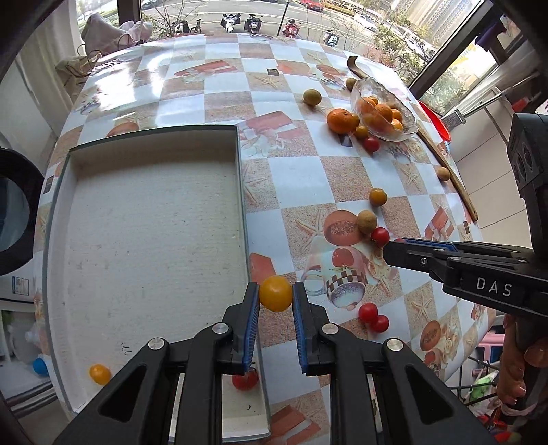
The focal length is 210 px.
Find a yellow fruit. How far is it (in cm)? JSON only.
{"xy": [274, 291], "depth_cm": 11.1}
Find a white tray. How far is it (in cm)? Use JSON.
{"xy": [147, 257], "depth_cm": 16.4}
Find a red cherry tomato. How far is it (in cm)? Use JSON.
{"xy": [368, 313], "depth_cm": 18.3}
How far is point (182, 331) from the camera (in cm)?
15.4
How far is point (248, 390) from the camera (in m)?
0.14
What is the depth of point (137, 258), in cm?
16.1
